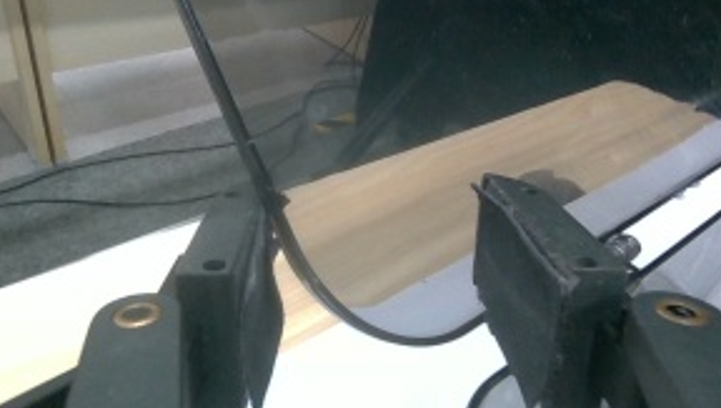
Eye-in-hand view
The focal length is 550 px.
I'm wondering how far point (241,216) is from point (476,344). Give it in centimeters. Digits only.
15.9
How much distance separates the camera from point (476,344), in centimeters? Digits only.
22.3
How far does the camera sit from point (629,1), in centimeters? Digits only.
21.9
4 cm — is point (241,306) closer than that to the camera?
nope
